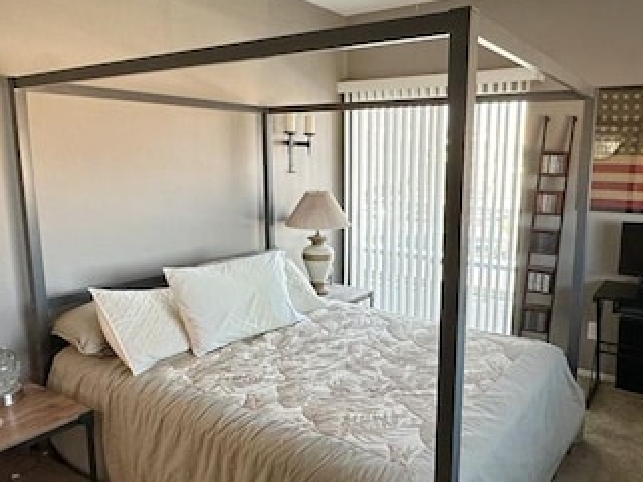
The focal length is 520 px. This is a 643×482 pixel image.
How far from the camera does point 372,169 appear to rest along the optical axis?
14.3 ft

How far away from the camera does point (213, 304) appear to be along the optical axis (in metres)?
2.69

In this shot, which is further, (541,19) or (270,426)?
(541,19)

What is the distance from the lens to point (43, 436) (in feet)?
7.00

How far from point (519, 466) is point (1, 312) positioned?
2362 mm

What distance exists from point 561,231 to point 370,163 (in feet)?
5.33

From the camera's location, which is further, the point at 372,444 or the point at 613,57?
the point at 613,57

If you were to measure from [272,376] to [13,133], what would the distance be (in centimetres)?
161

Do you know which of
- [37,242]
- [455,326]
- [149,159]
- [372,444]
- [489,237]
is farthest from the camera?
[489,237]

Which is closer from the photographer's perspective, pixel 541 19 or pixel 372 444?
pixel 372 444

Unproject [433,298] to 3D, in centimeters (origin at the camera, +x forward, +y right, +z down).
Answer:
(411, 92, 46)

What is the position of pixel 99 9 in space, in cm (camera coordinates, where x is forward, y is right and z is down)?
(277, -110, -118)

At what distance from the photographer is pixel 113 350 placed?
8.29 ft

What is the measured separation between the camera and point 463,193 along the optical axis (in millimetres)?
1176

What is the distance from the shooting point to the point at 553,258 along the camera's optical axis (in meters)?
3.53

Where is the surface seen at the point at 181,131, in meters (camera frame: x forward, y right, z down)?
(3.25, -0.82, -0.66)

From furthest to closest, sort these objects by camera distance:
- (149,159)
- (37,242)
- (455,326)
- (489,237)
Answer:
1. (489,237)
2. (149,159)
3. (37,242)
4. (455,326)

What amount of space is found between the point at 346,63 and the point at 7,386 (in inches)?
133

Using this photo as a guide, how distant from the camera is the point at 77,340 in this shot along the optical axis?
2.56 metres

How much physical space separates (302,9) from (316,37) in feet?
9.30

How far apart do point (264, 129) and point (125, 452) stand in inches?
90.1

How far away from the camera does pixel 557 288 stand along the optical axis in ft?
11.6

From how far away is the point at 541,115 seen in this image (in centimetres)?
351
